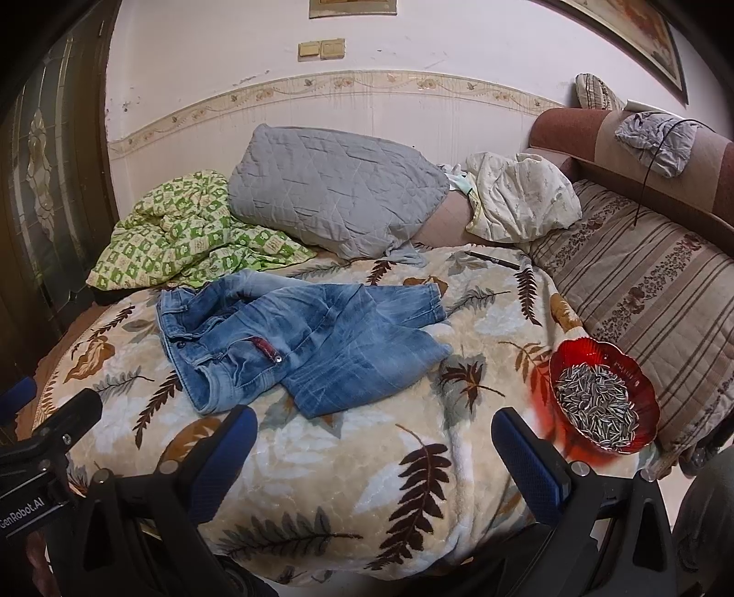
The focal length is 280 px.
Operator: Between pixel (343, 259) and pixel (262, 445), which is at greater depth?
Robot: Pixel (343, 259)
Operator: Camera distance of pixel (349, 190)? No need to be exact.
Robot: 64 centimetres
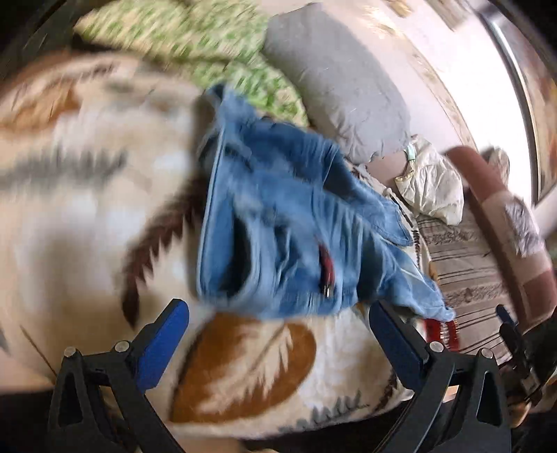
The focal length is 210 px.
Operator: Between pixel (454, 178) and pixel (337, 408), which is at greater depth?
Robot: Pixel (454, 178)
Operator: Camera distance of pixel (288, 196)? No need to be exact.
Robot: 25 centimetres
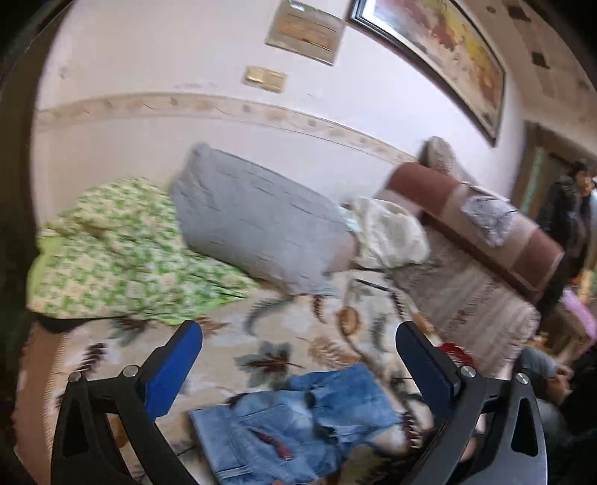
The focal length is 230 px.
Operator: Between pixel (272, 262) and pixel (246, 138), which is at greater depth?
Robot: Pixel (246, 138)
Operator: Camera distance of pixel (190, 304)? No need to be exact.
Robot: 54 centimetres
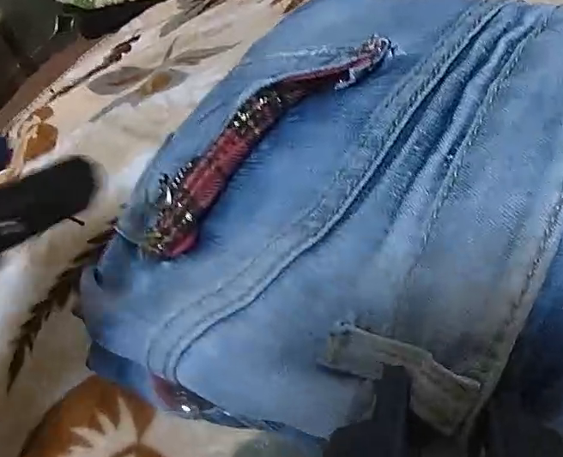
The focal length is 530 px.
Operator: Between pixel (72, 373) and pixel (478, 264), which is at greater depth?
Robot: Pixel (72, 373)
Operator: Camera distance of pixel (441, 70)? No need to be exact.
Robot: 17 centimetres
